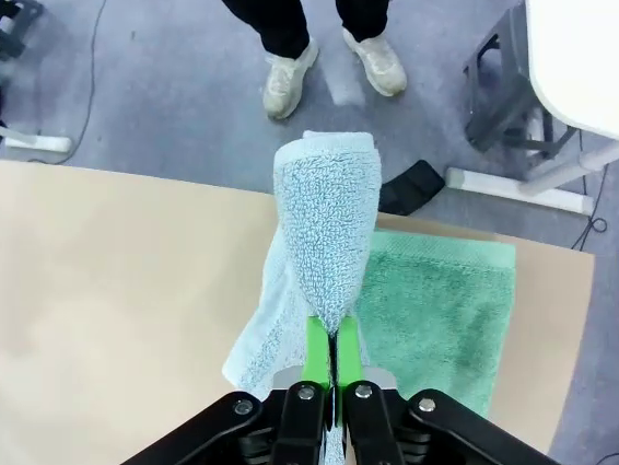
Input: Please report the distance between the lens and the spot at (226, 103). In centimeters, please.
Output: About 131.9 cm
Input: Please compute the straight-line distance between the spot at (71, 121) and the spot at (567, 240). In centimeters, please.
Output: About 195.9 cm
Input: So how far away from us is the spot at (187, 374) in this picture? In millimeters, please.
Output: About 355 mm
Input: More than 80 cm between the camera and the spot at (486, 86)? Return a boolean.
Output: True
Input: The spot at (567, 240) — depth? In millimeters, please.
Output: About 1117 mm
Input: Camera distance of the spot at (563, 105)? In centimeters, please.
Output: About 32.5 cm
